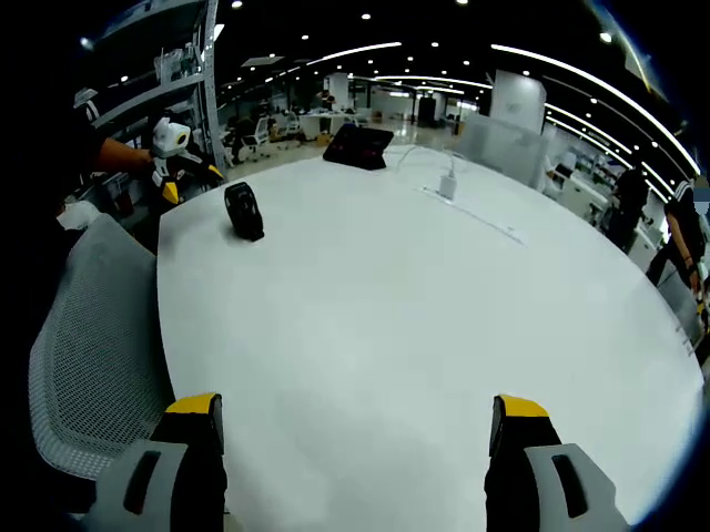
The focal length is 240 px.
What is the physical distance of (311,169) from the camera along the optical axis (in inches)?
24.44

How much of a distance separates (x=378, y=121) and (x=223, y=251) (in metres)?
5.594

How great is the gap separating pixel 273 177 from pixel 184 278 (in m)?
0.414

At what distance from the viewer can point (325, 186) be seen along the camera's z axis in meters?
0.505

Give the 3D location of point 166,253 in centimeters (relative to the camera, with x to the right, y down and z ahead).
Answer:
(-37.9, -5.8, 35.4)

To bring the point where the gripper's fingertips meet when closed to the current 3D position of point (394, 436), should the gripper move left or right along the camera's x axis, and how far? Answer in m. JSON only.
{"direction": "right", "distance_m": 0.027}

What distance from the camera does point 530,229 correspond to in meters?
0.399

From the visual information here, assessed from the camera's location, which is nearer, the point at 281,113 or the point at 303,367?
the point at 303,367

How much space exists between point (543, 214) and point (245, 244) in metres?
0.705

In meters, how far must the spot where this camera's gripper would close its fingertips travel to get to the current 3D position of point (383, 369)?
0.086

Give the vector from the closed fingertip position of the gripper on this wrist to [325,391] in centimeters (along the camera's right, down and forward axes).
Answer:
(-3.2, 3.6, 6.6)

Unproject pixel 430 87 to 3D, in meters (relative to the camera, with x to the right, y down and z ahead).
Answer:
(1.773, -4.695, 3.986)

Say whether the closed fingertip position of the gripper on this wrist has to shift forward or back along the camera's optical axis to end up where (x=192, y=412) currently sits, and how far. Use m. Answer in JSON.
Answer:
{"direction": "back", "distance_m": 0.049}

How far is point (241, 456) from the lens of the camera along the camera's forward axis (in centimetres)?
14.1

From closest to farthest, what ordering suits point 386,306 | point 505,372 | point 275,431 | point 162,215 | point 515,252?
1. point 275,431
2. point 505,372
3. point 386,306
4. point 515,252
5. point 162,215

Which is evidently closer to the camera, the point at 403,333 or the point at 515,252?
the point at 403,333

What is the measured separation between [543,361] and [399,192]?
420 millimetres

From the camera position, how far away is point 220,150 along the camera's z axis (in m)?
1.002

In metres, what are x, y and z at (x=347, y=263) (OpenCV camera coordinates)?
(-0.013, -0.025, 0.312)

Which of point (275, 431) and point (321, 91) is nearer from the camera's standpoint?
point (275, 431)

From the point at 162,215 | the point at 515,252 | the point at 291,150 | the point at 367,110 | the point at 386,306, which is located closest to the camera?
the point at 386,306

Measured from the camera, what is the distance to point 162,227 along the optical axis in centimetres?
44.3

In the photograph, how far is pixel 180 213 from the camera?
493mm

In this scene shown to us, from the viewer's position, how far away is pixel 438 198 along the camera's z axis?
0.462m

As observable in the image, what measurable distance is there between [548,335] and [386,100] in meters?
6.005

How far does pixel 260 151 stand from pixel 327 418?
4686mm

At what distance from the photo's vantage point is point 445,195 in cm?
47.9
